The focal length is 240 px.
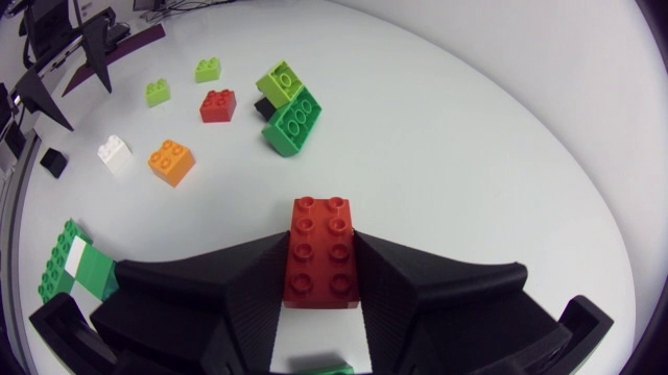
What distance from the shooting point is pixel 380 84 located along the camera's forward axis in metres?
0.295

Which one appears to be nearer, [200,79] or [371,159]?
[371,159]

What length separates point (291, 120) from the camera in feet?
0.653

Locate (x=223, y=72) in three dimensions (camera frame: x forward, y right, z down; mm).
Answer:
(294, -144, -147)

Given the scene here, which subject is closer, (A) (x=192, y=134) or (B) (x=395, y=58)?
(A) (x=192, y=134)

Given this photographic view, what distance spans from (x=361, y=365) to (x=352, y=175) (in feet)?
0.479

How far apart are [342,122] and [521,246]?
22.3 cm

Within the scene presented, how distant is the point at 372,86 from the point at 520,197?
229 mm

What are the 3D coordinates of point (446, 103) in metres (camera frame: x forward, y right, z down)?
(0.288, 0.168, -0.100)

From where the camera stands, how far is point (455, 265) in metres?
0.049

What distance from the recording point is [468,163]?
0.724 ft

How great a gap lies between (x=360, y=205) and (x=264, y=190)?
76mm

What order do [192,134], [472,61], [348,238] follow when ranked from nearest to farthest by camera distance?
[348,238] → [192,134] → [472,61]

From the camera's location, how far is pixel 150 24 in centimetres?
56.2

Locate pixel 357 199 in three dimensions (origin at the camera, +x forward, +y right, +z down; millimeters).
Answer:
(184, 25, 19)

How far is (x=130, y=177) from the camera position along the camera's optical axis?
17.6 centimetres

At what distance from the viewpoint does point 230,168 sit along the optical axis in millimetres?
193

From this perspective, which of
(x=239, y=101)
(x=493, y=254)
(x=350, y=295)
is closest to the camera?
(x=350, y=295)

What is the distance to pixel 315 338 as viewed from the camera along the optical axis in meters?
0.120

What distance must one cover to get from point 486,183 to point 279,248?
0.725 feet

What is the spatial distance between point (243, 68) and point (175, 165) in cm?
19.7

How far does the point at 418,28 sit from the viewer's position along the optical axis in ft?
1.585

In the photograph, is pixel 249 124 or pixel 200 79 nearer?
pixel 249 124
